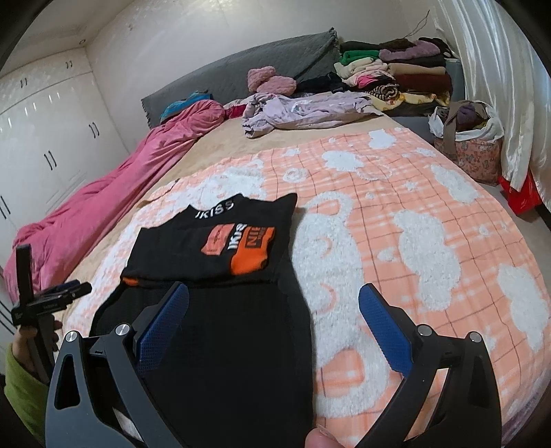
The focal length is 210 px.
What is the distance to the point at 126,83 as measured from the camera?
1.72 meters

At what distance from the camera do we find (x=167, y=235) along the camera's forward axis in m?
0.43

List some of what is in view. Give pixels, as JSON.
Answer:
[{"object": "white curtain", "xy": [499, 69]}]

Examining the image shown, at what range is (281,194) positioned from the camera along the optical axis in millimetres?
452

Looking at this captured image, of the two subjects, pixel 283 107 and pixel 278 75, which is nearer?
pixel 283 107

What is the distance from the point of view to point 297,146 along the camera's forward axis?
2.147ft

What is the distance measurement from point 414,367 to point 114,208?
98.5cm

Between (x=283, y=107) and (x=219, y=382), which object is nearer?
(x=219, y=382)

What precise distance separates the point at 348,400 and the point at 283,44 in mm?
2303

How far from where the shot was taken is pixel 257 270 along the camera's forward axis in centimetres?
29.1

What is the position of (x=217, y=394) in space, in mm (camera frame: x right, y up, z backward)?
(-62, -185, -173)

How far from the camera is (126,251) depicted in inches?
18.74

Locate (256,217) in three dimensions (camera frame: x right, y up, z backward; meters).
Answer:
(-0.030, 0.015, -0.375)

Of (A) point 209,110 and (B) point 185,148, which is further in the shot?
(A) point 209,110

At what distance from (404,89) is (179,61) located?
2.23m

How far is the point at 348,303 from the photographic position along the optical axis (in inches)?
8.67

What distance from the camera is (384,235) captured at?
0.28m

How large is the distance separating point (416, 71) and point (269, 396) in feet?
6.10
